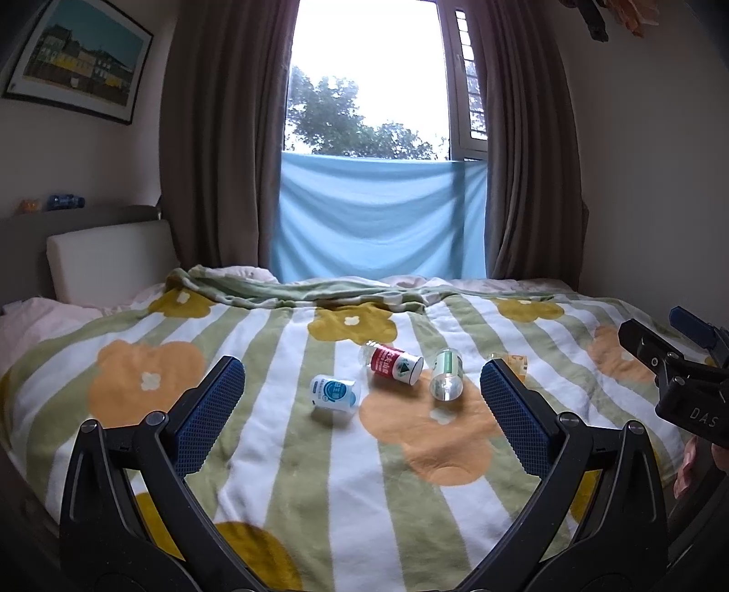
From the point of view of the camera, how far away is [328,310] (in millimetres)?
852

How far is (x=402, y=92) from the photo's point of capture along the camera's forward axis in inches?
47.30

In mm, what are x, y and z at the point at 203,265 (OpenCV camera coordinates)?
(-722, -70, 1126)

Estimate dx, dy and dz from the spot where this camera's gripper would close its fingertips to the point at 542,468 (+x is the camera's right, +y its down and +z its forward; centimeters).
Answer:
(5.3, 2.1, -7.3)

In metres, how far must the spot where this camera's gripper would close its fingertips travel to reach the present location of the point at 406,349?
0.549

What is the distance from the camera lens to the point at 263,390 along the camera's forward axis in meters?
0.480

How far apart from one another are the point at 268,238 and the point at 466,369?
969mm

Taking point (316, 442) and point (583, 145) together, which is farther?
point (583, 145)

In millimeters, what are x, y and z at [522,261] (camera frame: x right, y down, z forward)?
(783, -97, 1238)

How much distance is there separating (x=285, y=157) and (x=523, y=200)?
1129mm

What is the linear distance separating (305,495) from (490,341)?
0.554 meters

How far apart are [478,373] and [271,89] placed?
1.270m

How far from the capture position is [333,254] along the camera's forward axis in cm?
133.1

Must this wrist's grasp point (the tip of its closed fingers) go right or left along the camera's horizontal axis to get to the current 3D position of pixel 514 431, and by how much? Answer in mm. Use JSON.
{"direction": "right", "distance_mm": 52}

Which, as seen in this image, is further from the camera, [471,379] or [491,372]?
[471,379]

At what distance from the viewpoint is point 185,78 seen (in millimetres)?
864

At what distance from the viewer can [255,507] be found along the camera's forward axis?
228mm

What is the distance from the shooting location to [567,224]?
3.866 feet

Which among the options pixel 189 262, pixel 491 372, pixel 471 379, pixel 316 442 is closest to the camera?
pixel 491 372

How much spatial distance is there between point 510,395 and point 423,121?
4.821 ft

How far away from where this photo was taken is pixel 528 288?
109.0 centimetres

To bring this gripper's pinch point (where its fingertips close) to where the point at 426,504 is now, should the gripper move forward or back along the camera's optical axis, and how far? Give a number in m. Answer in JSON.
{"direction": "forward", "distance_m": 0.121}

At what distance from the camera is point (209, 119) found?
943 millimetres

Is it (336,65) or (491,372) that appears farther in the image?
(336,65)

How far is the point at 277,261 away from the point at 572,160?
1.623m

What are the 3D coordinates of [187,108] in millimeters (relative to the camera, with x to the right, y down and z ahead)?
(-801, -781, 912)

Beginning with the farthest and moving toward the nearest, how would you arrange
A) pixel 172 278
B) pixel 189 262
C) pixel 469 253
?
pixel 469 253, pixel 189 262, pixel 172 278
